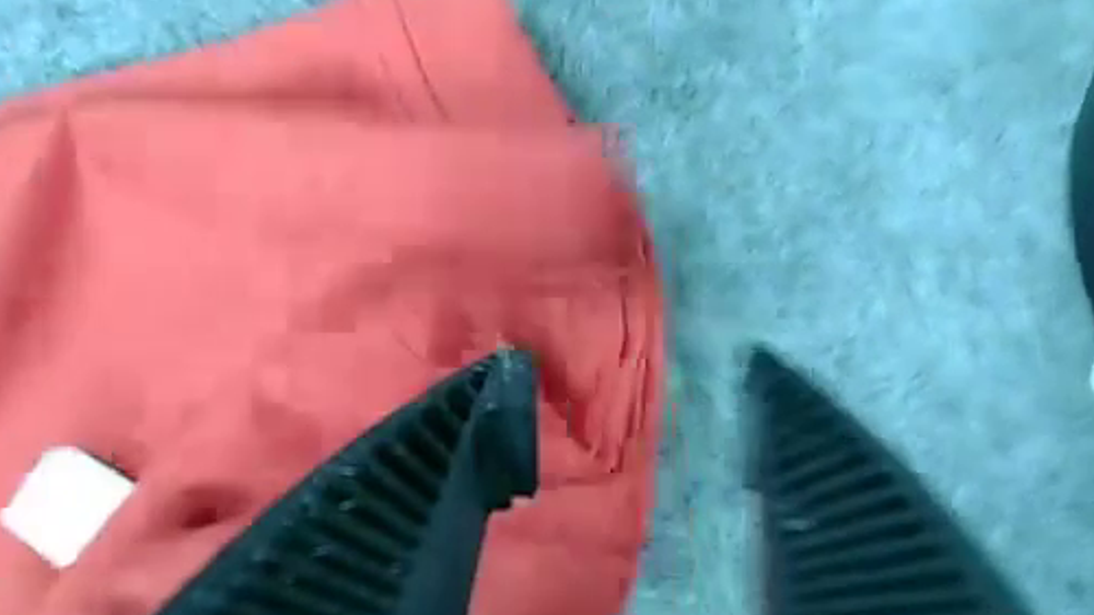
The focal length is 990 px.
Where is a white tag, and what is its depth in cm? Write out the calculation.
Pixel: (66, 502)
Endpoints: (29, 473), (101, 530)
Apparent size = √((101 − 29)² + (530 − 473)²) = 92 px
Physical size ≈ 1.8 cm
Distance = focal length × physical size ÷ apparent size = 990 × 1.8 ÷ 92 = 19.4 cm
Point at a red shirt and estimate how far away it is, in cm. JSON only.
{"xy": [233, 272], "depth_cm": 20.7}
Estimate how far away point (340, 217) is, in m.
0.21
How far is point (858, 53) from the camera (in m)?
0.24
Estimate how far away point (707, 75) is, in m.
0.23
